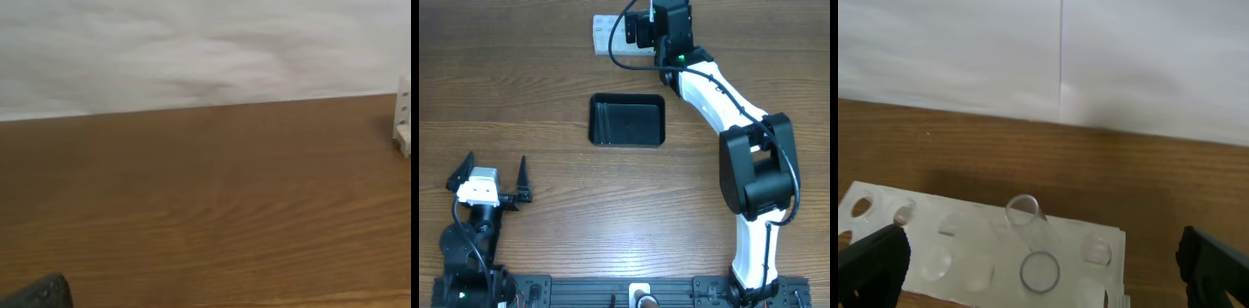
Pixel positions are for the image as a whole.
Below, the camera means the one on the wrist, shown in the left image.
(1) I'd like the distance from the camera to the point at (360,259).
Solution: The camera is 0.323 metres from the point at (360,259).
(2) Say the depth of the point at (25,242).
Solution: 0.413 metres or so.
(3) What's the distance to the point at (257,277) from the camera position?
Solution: 0.326 metres or so.
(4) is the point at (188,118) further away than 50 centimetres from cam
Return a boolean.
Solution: True
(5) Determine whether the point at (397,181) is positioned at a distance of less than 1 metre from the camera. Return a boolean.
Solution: True
